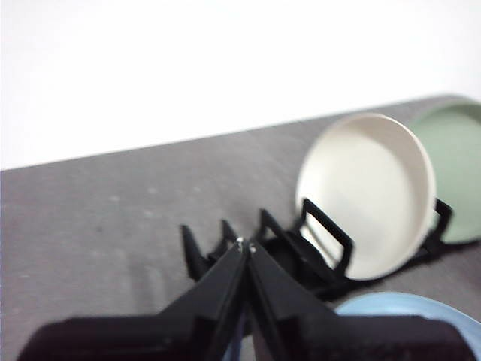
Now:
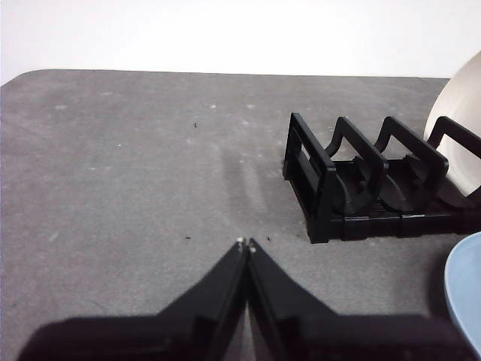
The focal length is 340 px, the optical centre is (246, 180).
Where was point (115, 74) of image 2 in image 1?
[8, 175]
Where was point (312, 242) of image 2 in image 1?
hidden
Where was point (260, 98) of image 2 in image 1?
[161, 178]
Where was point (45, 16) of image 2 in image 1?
out of view
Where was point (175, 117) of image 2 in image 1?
[78, 223]
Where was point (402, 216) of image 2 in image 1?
hidden
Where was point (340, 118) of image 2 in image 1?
[223, 219]
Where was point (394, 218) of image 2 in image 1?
hidden
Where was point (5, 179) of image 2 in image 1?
out of view
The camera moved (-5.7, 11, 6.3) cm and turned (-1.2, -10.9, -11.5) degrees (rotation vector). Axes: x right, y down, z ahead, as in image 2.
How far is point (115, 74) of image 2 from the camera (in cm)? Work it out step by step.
Match in image 1: (8, 175)
Lens distortion: small
With the camera's turn undone = (8, 175) rotated by (1.2, 10.9, 11.5) degrees = (99, 132)
Disparity in y = 132 - 74 = 58 px
Pixels from centre = 132 - 180 = -48 px
Depth = (focal length * move down - pixels from centre * move ahead) / disparity = (340 * 11 - (-48) * 6.3) / 58 = (3740 - (-302.4)) / 58 = 4042.4 / 58 = 69.7 cm
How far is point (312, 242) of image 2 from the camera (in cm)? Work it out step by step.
Match in image 1: hidden, so can't triangulate
Estimated depth ≈ 30.9 cm
